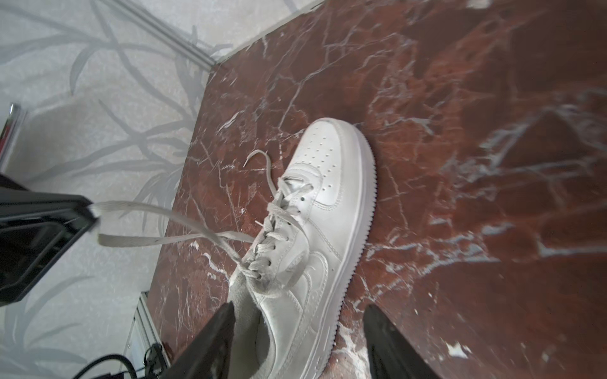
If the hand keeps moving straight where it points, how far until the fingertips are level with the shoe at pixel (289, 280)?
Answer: approx. 7.0 cm
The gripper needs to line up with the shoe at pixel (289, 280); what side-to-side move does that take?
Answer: 0.3 cm to the left
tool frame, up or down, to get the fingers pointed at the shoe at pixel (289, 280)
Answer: down
